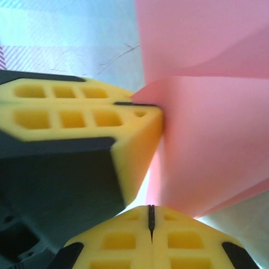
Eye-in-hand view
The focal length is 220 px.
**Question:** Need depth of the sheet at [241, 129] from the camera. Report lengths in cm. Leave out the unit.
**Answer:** 6.9

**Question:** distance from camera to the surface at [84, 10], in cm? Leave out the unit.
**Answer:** 14.5

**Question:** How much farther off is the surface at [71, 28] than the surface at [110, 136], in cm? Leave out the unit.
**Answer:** 9.9

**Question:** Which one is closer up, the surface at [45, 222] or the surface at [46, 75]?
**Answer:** surface at [45, 222]

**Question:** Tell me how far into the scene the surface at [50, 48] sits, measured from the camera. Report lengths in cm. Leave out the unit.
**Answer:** 22.2

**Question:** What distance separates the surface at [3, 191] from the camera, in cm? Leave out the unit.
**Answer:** 5.9

